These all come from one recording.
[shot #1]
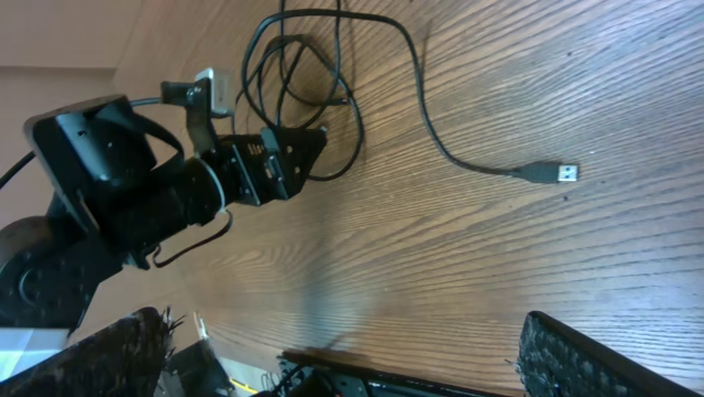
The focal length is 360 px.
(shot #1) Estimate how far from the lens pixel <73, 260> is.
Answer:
The distance from the camera to pixel <73, 260> is 251 millimeters.
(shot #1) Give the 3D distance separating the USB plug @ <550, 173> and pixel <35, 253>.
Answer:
In the real scene, the USB plug @ <550, 173> and pixel <35, 253> are separated by 377 millimeters, point to point.
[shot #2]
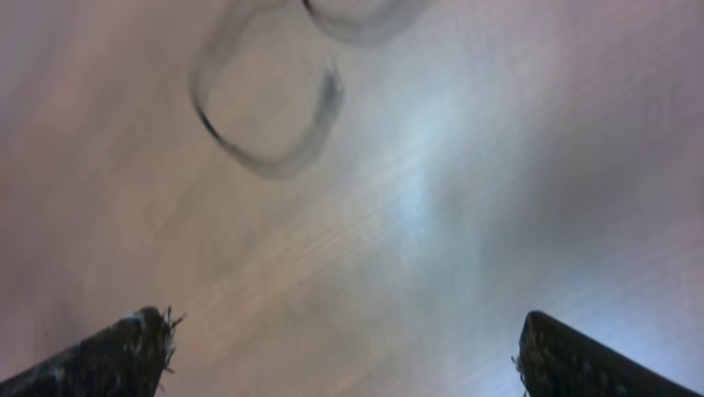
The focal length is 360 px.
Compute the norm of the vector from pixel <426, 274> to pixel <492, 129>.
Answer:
The segment joining pixel <426, 274> and pixel <492, 129> has a length of 136 millimeters.
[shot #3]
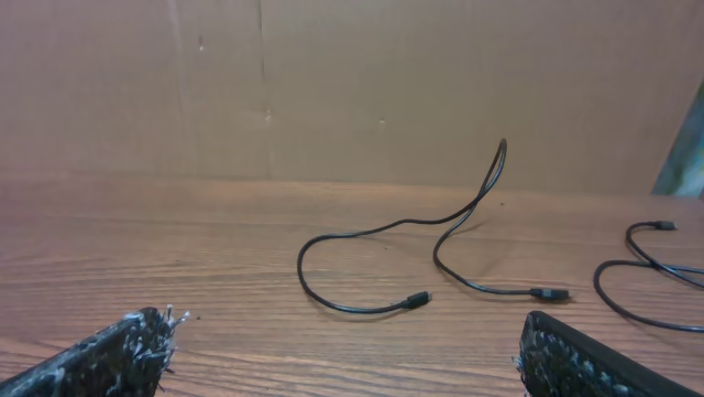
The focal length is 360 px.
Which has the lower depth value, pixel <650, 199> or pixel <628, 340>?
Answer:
In the depth comparison of pixel <650, 199> and pixel <628, 340>, the closer one is pixel <628, 340>.
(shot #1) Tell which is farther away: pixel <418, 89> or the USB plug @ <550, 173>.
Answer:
Of pixel <418, 89> and the USB plug @ <550, 173>, the more remote from the camera is pixel <418, 89>.
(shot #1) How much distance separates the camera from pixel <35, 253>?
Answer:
From where the picture was taken, pixel <35, 253> is about 239 millimeters away.
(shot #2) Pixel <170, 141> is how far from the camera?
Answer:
By my estimate, pixel <170, 141> is 403 millimeters from the camera.
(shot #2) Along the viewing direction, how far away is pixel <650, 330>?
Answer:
From the lens, pixel <650, 330> is about 265 millimeters away.
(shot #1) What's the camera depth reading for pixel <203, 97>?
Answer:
Along the camera's viewing axis, pixel <203, 97> is 317 millimeters out.
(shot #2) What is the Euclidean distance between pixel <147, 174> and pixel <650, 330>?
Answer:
Between pixel <147, 174> and pixel <650, 330>, the distance is 507 millimeters.
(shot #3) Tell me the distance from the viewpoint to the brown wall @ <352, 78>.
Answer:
From the lens, the brown wall @ <352, 78> is about 566 millimeters away.
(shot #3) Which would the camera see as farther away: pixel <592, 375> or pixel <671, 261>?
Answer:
Out of pixel <592, 375> and pixel <671, 261>, the one further from the camera is pixel <671, 261>.
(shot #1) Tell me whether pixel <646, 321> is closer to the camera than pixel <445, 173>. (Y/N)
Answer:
Y
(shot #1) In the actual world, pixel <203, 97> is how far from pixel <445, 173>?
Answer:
Between pixel <203, 97> and pixel <445, 173>, the distance is 235 millimeters.
